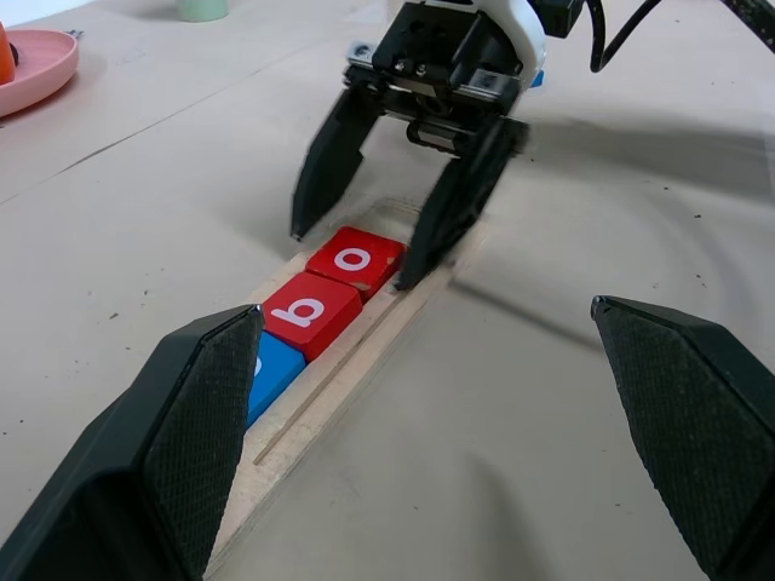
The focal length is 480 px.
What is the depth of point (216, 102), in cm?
33.8
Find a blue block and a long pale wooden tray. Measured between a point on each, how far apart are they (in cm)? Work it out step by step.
Blue block: pixel (279, 366), depth: about 15.5 cm
Long pale wooden tray: pixel (321, 393), depth: about 15.5 cm
Offset across the image: about 1.7 cm
Depth offset = 15.5 - 15.5 = 0.0 cm
Straight-line distance = sqrt(offset across the image^2 + depth offset^2) = sqrt(1.7^2 + 0.0^2) = 1.7 cm
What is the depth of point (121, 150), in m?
0.292
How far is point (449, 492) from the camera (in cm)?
13.3
